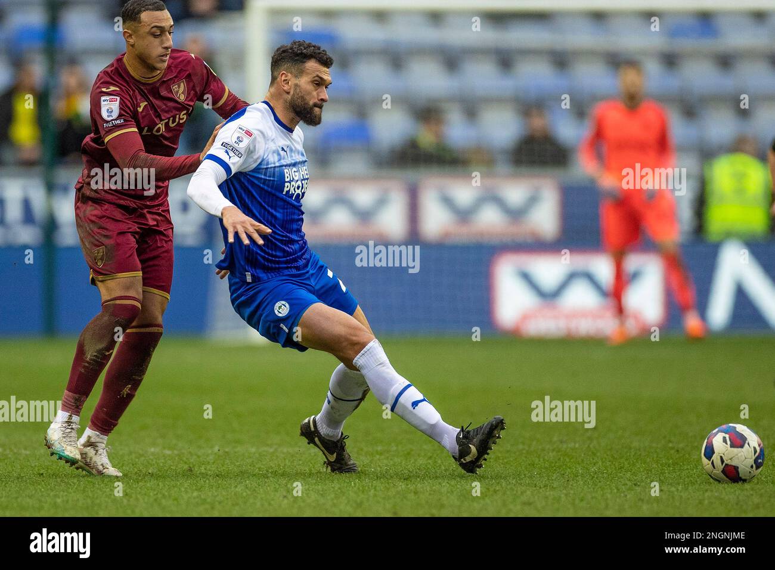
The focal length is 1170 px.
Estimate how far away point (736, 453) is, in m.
5.336
